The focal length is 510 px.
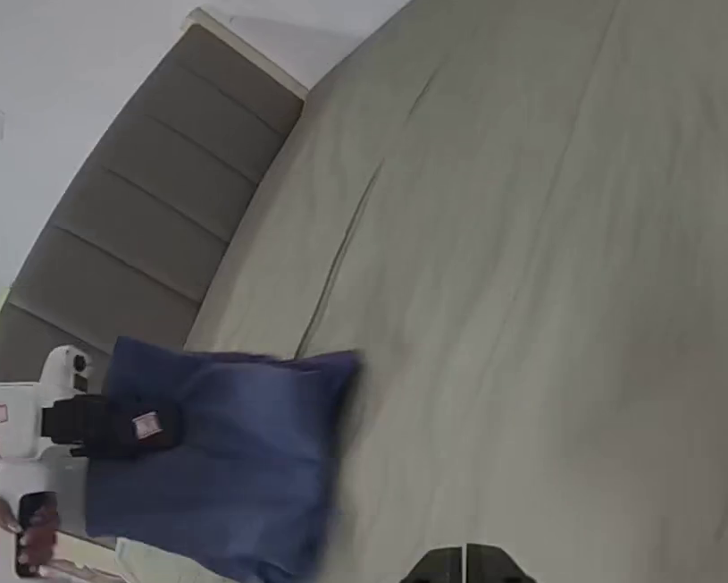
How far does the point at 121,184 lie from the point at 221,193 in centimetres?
22.1

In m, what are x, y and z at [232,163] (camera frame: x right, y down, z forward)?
(-0.302, -0.290, 1.120)

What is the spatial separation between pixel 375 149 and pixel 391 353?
0.34 m

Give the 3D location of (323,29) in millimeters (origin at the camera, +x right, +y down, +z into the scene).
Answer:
(-119, -641, 1159)

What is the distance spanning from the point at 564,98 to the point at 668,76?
0.09 metres

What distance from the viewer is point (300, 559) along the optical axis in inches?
13.14

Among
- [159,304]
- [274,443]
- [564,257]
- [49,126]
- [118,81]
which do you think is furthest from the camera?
[49,126]

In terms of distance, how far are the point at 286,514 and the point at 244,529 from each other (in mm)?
37

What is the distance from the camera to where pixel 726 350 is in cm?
17.8

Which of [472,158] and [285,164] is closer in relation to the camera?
[472,158]

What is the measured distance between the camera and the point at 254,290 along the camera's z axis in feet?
2.42

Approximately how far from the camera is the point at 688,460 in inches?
6.69

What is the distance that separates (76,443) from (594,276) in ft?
1.32

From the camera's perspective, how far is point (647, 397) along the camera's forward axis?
0.20 meters

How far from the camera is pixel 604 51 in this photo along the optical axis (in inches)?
14.04

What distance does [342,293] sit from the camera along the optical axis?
1.612ft

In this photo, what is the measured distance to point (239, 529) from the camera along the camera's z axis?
1.150 feet

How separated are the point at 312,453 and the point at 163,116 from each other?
0.94 m

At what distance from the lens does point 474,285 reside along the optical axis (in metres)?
0.34

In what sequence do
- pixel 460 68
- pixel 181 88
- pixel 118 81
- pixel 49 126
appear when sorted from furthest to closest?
pixel 49 126, pixel 118 81, pixel 181 88, pixel 460 68

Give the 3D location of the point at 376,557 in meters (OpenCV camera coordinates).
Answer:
(0.003, 0.163, 0.285)

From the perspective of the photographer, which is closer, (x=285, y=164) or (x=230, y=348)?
(x=230, y=348)

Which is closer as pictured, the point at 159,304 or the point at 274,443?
the point at 274,443
